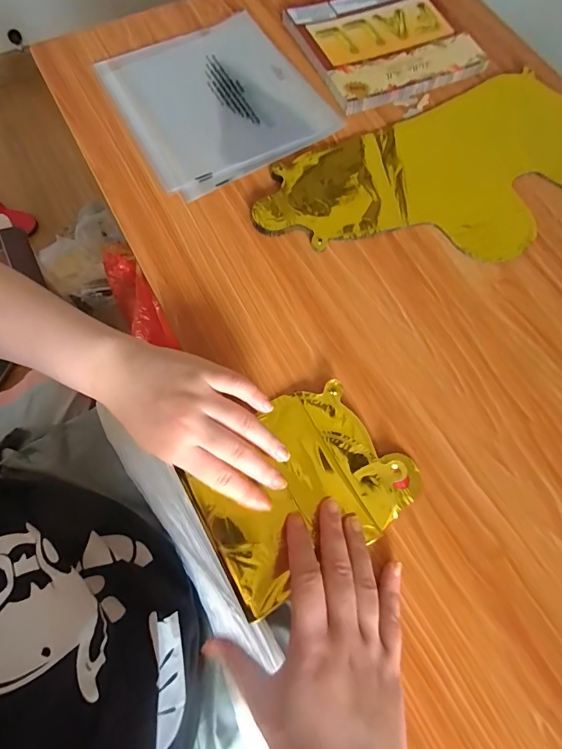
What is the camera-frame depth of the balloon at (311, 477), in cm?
31.4
